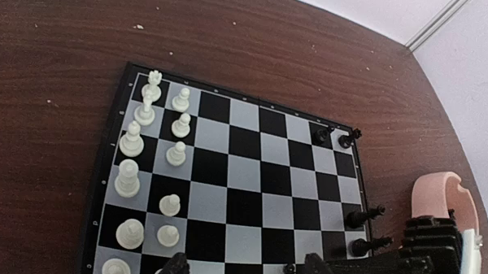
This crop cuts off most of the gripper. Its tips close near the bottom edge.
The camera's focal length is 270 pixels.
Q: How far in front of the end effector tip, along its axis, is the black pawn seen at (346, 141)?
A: 0.213m
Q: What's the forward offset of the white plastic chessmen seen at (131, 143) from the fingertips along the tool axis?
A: 0.110m
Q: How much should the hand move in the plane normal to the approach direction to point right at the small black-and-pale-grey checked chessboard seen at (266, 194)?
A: right: 0.017m, down: 0.068m
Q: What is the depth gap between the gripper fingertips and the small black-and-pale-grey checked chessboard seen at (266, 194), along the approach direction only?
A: 0.129m
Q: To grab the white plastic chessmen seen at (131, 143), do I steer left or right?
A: left
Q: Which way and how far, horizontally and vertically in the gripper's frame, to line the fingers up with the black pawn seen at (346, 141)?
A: right: 0.117m, down: 0.058m
